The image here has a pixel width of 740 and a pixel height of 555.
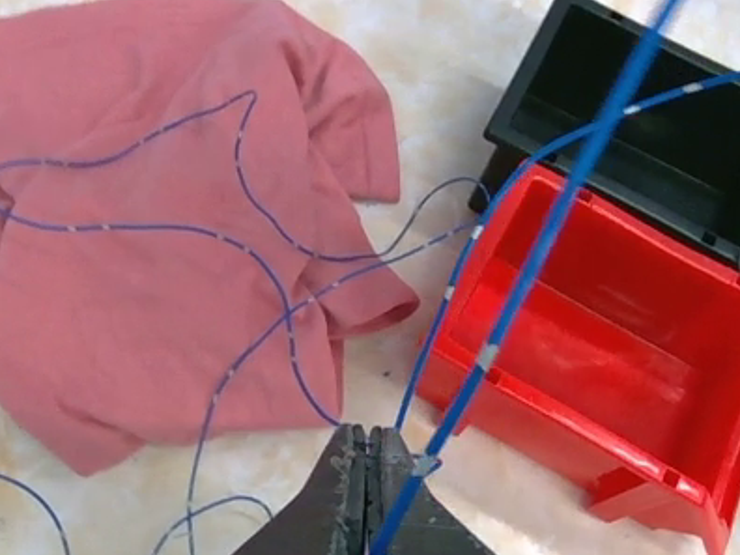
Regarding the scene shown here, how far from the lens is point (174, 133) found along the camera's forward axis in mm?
417

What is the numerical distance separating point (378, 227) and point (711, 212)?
213 mm

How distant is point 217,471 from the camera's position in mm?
392

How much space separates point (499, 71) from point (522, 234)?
0.491 ft

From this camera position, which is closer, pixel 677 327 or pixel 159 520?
pixel 159 520

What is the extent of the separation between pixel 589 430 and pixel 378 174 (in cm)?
20.4

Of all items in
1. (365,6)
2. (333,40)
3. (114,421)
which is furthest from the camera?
(365,6)

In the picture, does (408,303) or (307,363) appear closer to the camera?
(307,363)

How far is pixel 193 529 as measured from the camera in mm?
376

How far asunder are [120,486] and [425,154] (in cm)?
26.0

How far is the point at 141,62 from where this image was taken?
487mm

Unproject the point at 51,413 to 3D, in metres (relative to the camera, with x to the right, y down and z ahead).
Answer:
(-0.140, 0.060, 0.349)

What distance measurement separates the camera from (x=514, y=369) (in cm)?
44.1

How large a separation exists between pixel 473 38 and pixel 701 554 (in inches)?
13.69

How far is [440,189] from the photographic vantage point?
1.599 ft

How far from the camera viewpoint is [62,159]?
41.0cm

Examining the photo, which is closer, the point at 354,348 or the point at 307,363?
the point at 307,363

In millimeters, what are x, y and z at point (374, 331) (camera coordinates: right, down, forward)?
(2, 29, 430)

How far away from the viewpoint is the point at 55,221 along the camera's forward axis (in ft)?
1.225

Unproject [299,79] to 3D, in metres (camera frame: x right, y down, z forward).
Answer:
(-0.039, -0.109, 0.460)

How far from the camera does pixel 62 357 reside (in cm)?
35.4

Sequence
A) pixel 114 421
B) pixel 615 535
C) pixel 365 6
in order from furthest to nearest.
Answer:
1. pixel 365 6
2. pixel 615 535
3. pixel 114 421

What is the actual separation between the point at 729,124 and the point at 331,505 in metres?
0.451
